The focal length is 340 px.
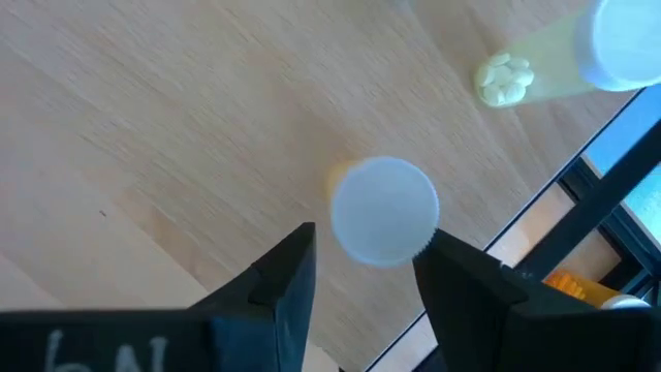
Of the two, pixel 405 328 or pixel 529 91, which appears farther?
pixel 405 328

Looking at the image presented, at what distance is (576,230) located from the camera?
0.413 feet

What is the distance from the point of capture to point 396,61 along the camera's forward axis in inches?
5.12

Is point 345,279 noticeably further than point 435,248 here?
Yes

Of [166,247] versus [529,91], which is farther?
[166,247]

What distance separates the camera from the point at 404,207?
0.251 ft

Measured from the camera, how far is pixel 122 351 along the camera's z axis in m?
0.036

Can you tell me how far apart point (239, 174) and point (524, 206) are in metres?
0.120

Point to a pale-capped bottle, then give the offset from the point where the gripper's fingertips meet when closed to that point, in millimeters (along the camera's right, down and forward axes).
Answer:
(384, 210), offset (2, -13, -33)

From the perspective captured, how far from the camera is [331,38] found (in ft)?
0.418

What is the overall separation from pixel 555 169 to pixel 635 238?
236 millimetres

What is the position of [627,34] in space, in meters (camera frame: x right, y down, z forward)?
(0.069, -0.035, 0.077)

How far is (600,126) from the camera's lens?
141 millimetres

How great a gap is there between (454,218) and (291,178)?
6.9cm

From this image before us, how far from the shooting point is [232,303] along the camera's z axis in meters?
0.060

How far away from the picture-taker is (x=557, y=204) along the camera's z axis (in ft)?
0.976

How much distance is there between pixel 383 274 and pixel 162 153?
0.100 m

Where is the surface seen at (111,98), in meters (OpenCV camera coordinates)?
(-0.081, -0.032, 0.125)
